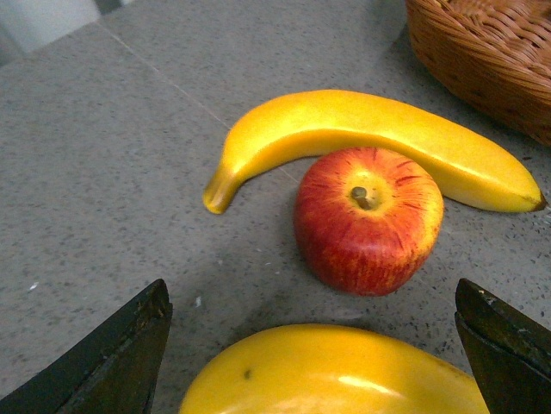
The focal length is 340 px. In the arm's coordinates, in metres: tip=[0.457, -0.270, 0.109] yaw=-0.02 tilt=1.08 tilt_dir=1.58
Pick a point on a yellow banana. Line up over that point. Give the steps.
Yellow banana: at (312, 368)
Going straight down, the gripper lands at: (300, 329)
Offset right in the picture ≈ 0.004 m
Offset up in the picture ≈ -0.016 m
Picture right, in the arm's axes = (cos(yaw), sin(yaw)) = (cos(-0.02), sin(-0.02)) = (1.000, -0.020)
Picture up, in the arm's axes = (-sin(yaw), cos(yaw)) = (0.020, 1.000)
Move = offset right × picture right + offset up × picture up = 0.004 × (1.000, -0.020) + (-0.016) × (0.020, 1.000) = (0.004, -0.016) m
Target = tip + move = (0.457, -0.270) + (0.004, -0.016) = (0.461, -0.286) m
Length of the move = √(0.004² + (-0.016)²) = 0.016 m
Lined up to begin with (within 0.02 m)? 0.016 < 0.02, so yes
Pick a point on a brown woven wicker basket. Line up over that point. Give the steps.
Brown woven wicker basket: at (486, 47)
Going straight down, the gripper lands at: (300, 329)
Offset right in the picture ≈ 0.108 m
Offset up in the picture ≈ 0.144 m
Picture right, in the arm's axes = (cos(yaw), sin(yaw)) = (cos(-0.02), sin(-0.02)) = (1.000, -0.020)
Picture up, in the arm's axes = (-sin(yaw), cos(yaw)) = (0.020, 1.000)
Move = offset right × picture right + offset up × picture up = 0.108 × (1.000, -0.020) + 0.144 × (0.020, 1.000) = (0.111, 0.142) m
Target = tip + move = (0.457, -0.270) + (0.111, 0.142) = (0.568, -0.128) m
Length of the move = √(0.111² + 0.142²) = 0.180 m
Lined up to begin with (within 0.02 m)? 0.180 ≥ 0.02, so no
